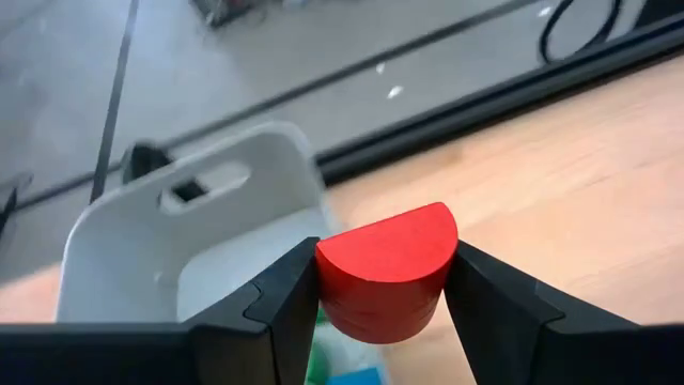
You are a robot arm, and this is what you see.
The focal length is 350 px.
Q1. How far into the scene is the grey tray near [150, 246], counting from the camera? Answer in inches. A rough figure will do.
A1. 9 in.

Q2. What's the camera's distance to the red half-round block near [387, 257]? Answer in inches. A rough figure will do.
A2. 3 in.

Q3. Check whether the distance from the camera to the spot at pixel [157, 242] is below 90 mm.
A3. Nope.

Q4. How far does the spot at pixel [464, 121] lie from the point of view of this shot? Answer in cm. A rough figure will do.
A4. 24 cm.

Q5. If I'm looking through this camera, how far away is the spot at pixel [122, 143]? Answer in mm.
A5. 1821 mm.

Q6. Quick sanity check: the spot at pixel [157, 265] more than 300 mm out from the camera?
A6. Nope.

